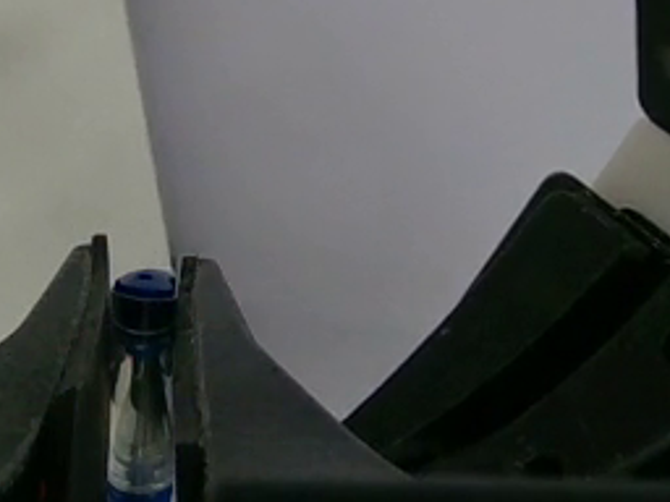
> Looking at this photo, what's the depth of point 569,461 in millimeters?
188
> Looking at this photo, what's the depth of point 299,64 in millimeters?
714
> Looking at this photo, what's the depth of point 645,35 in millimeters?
205
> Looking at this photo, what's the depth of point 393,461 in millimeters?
195
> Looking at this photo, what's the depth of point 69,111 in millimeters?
589
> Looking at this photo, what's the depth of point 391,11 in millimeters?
689
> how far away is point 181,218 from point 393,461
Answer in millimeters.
603
